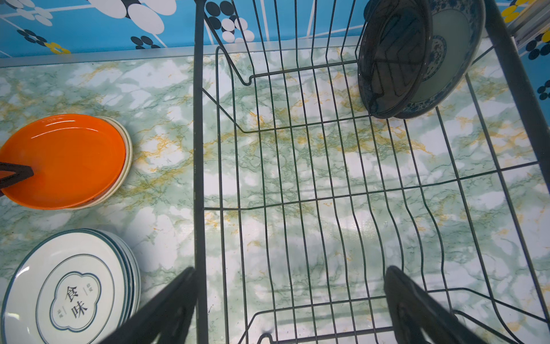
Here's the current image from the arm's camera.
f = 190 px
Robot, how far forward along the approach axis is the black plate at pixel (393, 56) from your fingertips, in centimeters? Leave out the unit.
24.9
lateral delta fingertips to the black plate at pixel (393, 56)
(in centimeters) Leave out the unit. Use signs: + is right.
14.9
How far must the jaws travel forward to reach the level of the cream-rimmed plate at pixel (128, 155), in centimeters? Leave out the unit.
23.9
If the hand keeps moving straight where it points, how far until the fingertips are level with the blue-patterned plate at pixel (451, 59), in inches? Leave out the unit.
7.9
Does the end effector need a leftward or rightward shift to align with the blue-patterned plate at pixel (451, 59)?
right
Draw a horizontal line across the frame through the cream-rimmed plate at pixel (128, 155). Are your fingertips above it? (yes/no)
No.
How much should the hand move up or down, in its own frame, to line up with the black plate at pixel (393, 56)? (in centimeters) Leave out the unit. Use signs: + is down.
-9.9
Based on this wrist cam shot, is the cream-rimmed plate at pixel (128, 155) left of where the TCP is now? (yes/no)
Yes.
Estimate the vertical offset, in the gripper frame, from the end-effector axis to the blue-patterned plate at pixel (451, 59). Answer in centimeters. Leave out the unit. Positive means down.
-9.5
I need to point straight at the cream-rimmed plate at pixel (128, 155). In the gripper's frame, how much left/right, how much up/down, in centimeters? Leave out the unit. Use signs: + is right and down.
(-27.4, 4.0)
